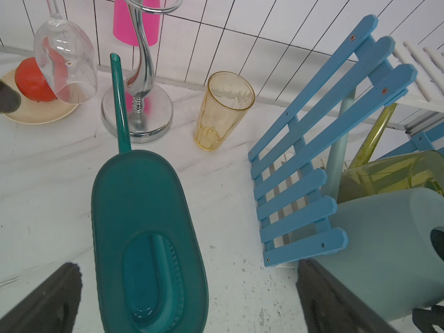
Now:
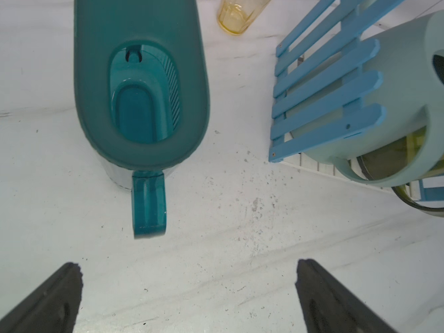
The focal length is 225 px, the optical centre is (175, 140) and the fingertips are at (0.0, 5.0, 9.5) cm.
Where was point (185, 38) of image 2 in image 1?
[178, 221]
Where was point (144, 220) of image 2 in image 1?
out of view
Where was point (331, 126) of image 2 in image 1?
[310, 242]
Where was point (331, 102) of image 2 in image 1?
[304, 218]
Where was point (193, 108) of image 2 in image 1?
[195, 290]
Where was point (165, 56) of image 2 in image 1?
[165, 239]
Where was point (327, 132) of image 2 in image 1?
[308, 246]
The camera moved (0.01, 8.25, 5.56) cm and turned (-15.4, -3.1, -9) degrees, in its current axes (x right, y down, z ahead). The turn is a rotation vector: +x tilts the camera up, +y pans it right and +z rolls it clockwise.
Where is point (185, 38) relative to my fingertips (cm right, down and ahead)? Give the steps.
Same point in image 1: (178, 221)
Lens distortion: small, but non-square pixels can throw off triangulation
Depth by eye ~ 16.0 cm
Right of the camera ~ 0.7 cm
Down from the camera ~ -6.8 cm
From the fingertips = (right, down, depth) - fingertips = (0.7, -6.8, 16.0) - (0.0, 5.0, 9.5) = (0.7, -11.8, 6.5) cm
If I closed now, would that point be between the fingertips? no
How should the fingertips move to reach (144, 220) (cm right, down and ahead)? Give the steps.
Same point in image 1: out of view, so can't triangulate
Depth by eye ~ 15.4 cm
Right of the camera ~ -2.1 cm
Down from the camera ~ 5.1 cm
From the fingertips = (right, down, depth) - fingertips = (-2.1, 5.1, 15.4) - (0.0, 5.0, 9.5) = (-2.1, 0.1, 5.9) cm
If I closed now, would that point be between the fingertips? no
